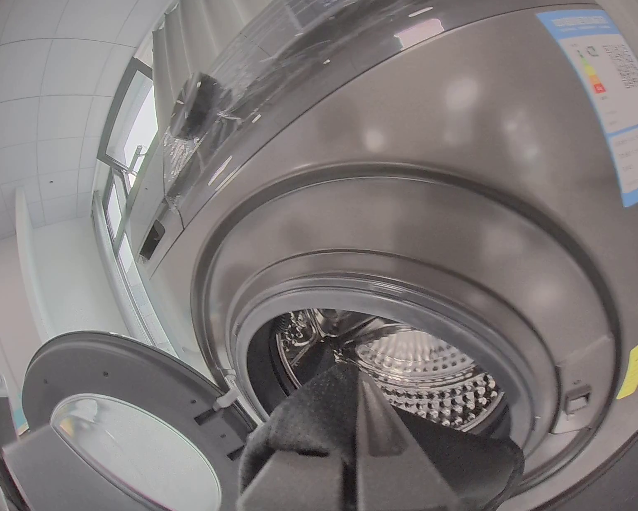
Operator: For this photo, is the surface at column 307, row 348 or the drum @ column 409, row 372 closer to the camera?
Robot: The drum @ column 409, row 372
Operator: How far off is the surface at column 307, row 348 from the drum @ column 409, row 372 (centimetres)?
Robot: About 25.3 centimetres
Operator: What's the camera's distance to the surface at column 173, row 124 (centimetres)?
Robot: About 15.1 centimetres
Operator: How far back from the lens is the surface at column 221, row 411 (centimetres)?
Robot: About 24.4 centimetres
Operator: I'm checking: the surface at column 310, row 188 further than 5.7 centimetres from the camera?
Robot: Yes
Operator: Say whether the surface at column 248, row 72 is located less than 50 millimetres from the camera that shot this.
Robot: No
